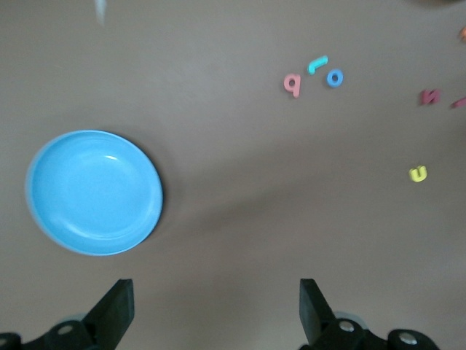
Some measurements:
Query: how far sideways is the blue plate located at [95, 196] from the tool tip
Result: 0.212 m left.
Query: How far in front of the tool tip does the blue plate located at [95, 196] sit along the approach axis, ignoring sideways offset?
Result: About 0.281 m.
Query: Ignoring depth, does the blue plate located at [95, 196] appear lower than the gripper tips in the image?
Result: No.
